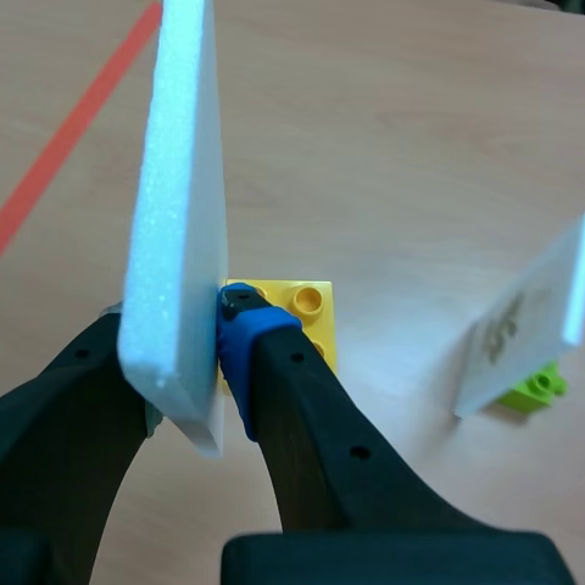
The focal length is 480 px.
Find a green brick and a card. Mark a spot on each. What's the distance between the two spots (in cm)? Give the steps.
Green brick: at (536, 386), depth ≈ 23.3 cm
Card: at (178, 207), depth ≈ 7.3 cm
Offset in the image plane ≈ 16.4 cm
Depth offset = 23.3 - 7.3 = 16.0 cm
Distance = √(offset in the image plane² + depth offset²) = √(16.4² + 16.0²) = 22.9 cm
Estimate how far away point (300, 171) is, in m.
0.339
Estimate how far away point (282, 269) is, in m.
0.298
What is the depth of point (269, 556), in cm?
4.4
